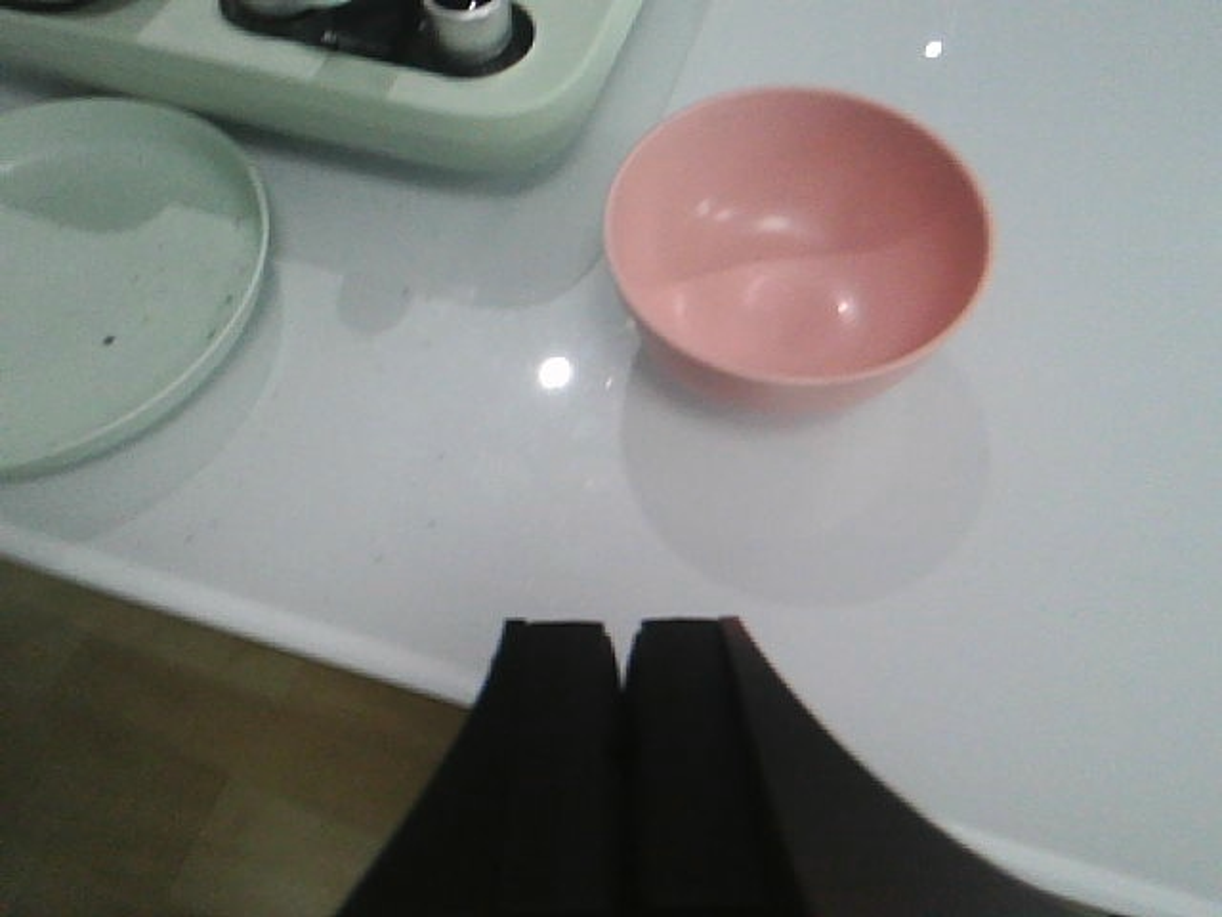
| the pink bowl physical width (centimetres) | 13.1 |
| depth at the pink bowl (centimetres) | 36.7 |
